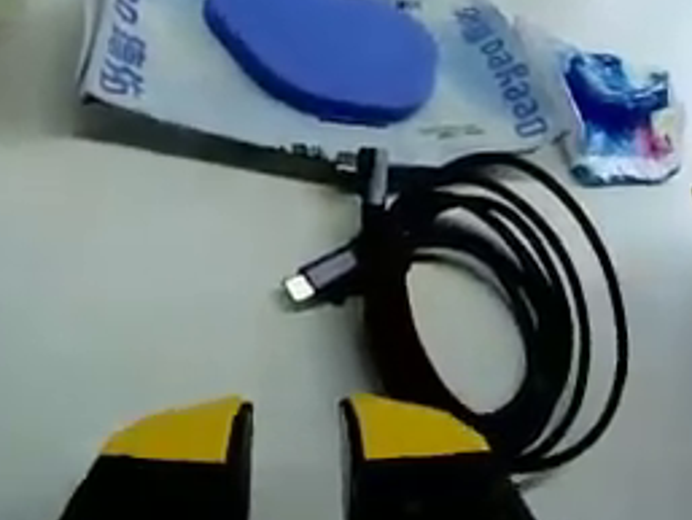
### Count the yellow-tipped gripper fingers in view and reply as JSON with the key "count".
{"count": 2}

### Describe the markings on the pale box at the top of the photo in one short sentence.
The pale box has blue lettering printed on it.

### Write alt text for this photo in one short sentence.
A gripper reaches toward a coiled black cable on a pale surface, with a box, a blue rounded object and a crumpled wrapper behind it.

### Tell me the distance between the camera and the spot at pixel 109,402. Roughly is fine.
approximately 13 centimeters

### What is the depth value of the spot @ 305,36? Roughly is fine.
approximately 21 centimeters

